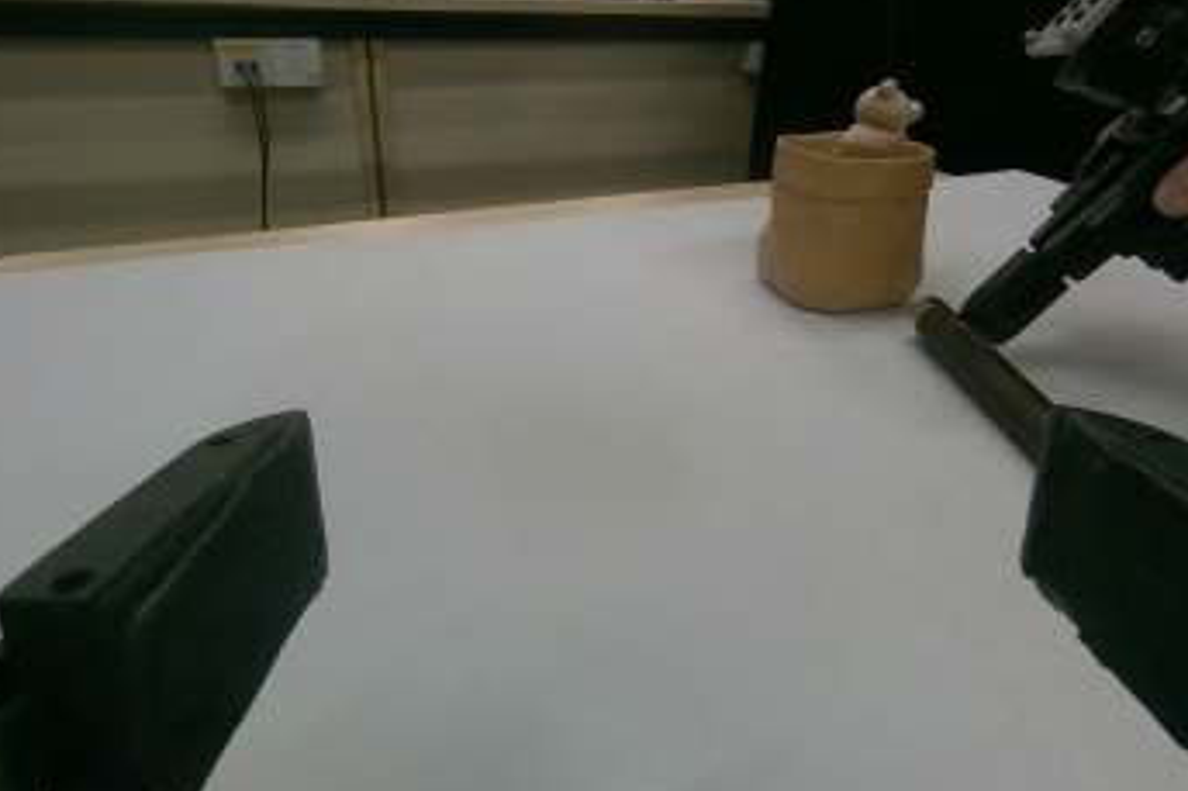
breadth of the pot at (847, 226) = 7.1 cm
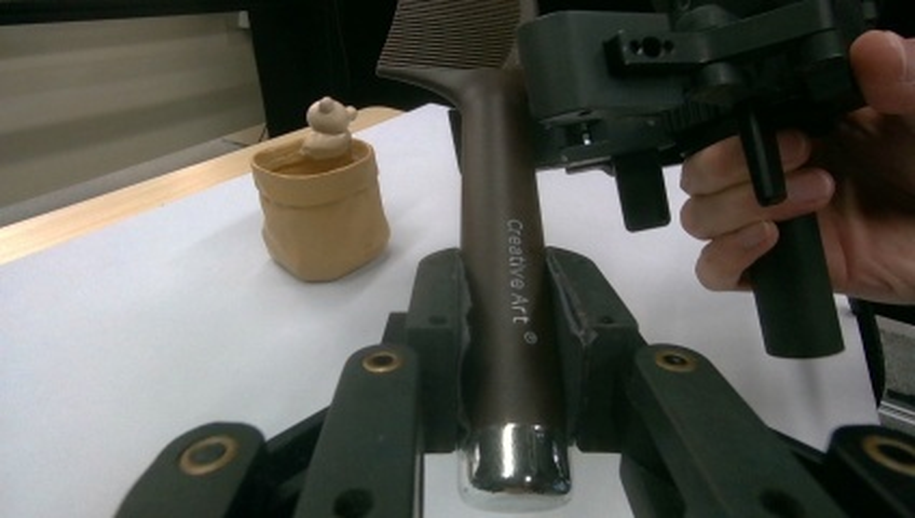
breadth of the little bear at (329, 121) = 2.6 cm
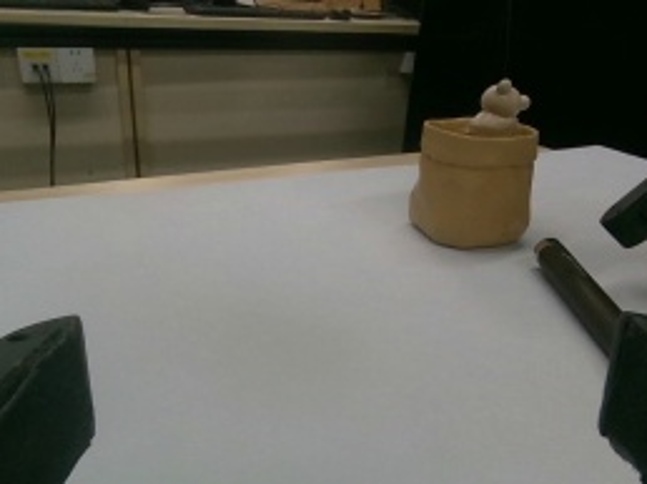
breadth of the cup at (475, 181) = 7.5 cm
